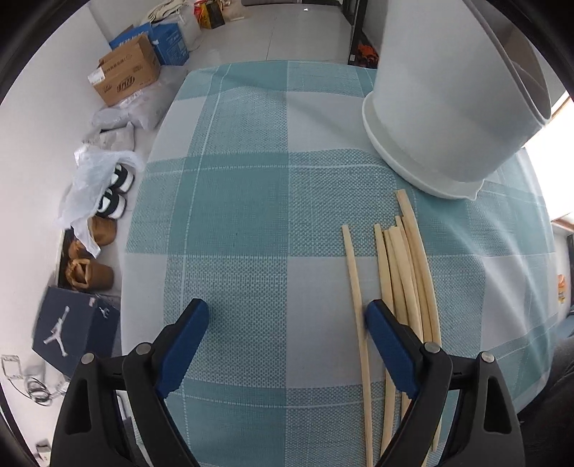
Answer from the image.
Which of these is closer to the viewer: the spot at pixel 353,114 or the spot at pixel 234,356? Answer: The spot at pixel 234,356.
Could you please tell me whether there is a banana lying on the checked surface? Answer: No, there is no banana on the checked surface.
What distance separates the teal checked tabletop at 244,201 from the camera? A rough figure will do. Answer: ~131 millimeters.
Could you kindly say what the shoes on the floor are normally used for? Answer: Wearing on the feet.
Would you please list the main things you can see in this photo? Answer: I can see several thin wooden sticks, a white container, a blue and white checked cloth surface, dark gripper fingers, and boxes and shoes on the floor.
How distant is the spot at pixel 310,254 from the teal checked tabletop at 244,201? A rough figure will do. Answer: ~50 millimeters.
